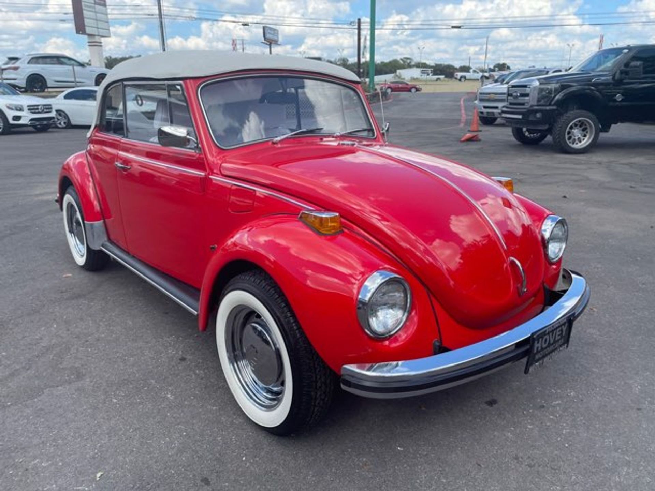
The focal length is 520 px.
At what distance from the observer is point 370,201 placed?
2.55 m

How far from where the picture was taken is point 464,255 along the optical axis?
97.7 inches

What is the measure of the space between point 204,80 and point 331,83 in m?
1.02

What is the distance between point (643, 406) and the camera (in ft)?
9.10

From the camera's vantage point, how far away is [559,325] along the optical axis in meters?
2.53

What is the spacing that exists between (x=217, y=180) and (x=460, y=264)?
4.84ft

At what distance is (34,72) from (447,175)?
27.0 metres

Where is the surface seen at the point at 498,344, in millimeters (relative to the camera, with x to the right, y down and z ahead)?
(766, 441, 2307)

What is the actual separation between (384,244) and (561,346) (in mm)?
1049

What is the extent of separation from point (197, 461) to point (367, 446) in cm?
82

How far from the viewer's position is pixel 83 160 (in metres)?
4.70

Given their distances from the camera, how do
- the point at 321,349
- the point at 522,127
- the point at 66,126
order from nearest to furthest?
the point at 321,349 → the point at 522,127 → the point at 66,126

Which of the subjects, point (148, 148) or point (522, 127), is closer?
point (148, 148)

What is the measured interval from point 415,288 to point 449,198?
634 millimetres

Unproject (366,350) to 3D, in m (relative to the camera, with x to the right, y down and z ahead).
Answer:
(0.16, 0.44, 2.18)

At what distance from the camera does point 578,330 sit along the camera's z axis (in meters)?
3.60

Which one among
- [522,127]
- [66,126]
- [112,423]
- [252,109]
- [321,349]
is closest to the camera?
[321,349]

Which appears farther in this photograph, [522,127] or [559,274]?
[522,127]

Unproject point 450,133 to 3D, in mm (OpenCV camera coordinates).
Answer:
(3764, -3430, 15797)

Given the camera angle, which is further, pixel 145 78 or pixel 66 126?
pixel 66 126

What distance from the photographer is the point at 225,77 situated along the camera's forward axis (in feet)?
10.9

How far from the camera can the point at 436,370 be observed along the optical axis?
2.14 m

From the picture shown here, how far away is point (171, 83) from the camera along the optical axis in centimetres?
340
